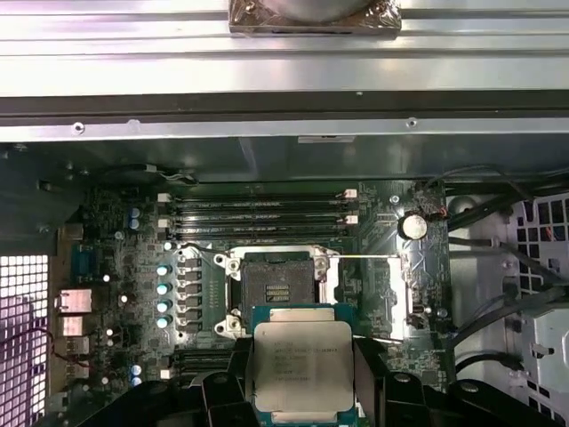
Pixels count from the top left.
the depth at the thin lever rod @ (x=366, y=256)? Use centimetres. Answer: about 28.8 cm
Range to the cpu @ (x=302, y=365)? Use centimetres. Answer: about 15.2 cm
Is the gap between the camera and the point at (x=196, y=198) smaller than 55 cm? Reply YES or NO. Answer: YES
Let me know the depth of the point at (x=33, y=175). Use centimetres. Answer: about 19.5 cm
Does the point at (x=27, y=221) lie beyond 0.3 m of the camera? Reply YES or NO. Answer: NO
